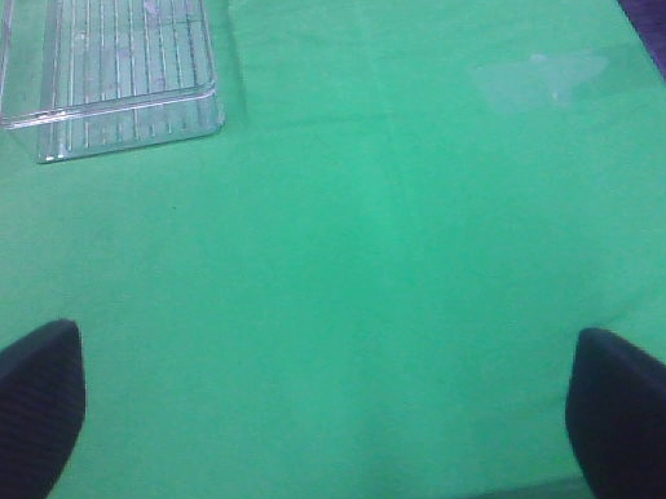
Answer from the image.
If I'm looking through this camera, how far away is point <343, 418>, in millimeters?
329 mm

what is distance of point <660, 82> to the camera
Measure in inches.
17.4 in

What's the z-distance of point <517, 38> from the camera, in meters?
0.467 m

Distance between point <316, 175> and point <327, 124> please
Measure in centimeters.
4.3 cm

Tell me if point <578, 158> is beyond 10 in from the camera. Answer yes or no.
Yes

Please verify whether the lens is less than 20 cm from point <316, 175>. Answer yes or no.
No

